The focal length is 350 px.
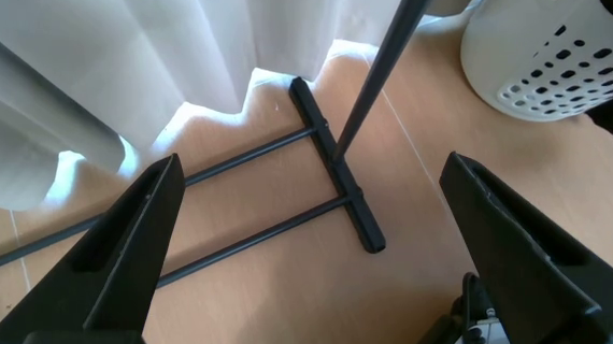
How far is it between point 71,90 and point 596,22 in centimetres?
72.6

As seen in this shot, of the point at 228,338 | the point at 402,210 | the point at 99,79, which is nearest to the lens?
the point at 99,79

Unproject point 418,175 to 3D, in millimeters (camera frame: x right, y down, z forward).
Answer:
(241, 8, 774)

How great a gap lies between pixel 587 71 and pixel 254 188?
2.035 ft

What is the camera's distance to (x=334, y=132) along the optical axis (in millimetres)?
787

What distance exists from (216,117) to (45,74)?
1.276 ft

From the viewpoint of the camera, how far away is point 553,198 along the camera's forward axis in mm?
781

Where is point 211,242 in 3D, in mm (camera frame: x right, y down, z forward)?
(-193, 142, 702)

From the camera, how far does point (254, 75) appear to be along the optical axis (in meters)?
0.80

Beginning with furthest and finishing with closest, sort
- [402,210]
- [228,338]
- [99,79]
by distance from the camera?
[402,210]
[228,338]
[99,79]

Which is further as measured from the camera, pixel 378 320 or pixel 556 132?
pixel 556 132

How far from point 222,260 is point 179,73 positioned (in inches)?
14.38

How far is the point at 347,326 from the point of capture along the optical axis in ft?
2.23

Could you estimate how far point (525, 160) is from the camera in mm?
801

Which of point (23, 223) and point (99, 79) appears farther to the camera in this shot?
point (23, 223)

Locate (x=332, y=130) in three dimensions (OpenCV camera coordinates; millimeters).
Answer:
(57, -92, 789)

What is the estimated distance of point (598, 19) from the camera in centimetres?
51.2

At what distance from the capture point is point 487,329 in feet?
1.50

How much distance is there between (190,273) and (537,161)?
0.78 metres

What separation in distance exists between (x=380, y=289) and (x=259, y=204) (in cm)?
29.6

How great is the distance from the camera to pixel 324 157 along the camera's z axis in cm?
75.5

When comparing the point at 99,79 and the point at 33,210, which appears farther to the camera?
the point at 33,210

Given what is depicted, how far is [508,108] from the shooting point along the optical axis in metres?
0.79
